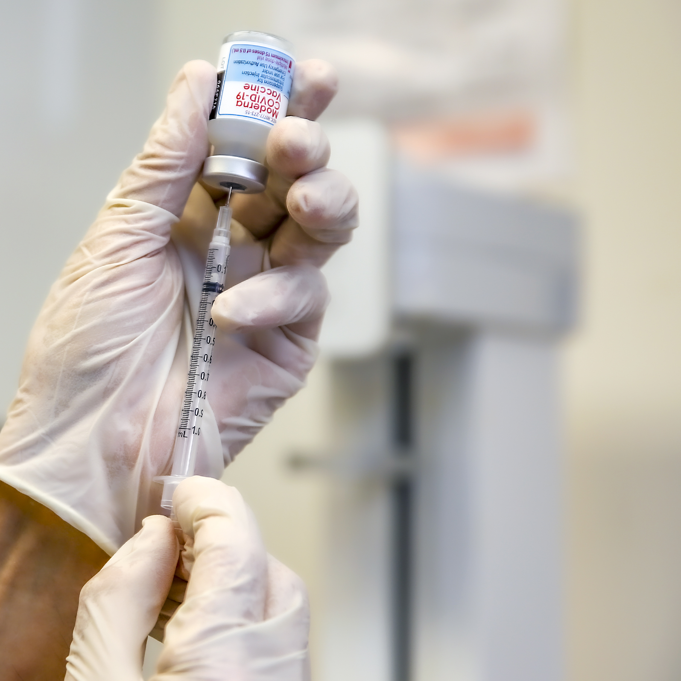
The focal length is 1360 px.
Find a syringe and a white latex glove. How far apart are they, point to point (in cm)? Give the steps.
Syringe: pixel (201, 356), depth ≈ 41.2 cm
White latex glove: pixel (145, 310), depth ≈ 41.6 cm
Difference in the image plane ≈ 2.2 cm
Depth difference = 41.6 − 41.2 = 0.4 cm
Total distance = √(difference in the image plane² + depth difference²) = √(2.2² + 0.4²) = 2.2 cm
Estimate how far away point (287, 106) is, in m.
0.400
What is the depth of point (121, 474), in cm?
41.7
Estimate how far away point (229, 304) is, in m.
0.399
